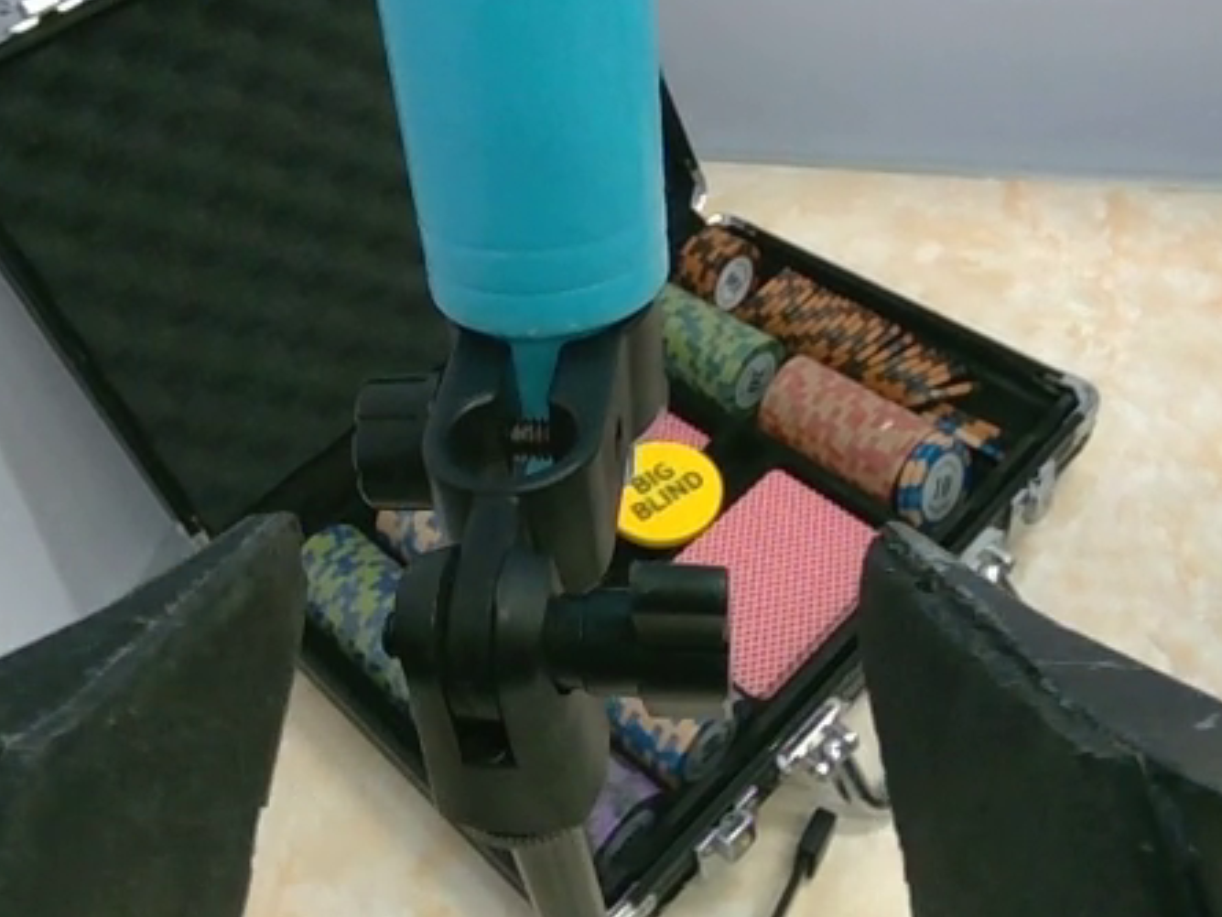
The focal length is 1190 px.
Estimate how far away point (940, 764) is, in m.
0.115
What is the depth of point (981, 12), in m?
0.637
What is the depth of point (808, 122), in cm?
71.2
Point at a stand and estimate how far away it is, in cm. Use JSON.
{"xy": [528, 641], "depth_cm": 11.9}
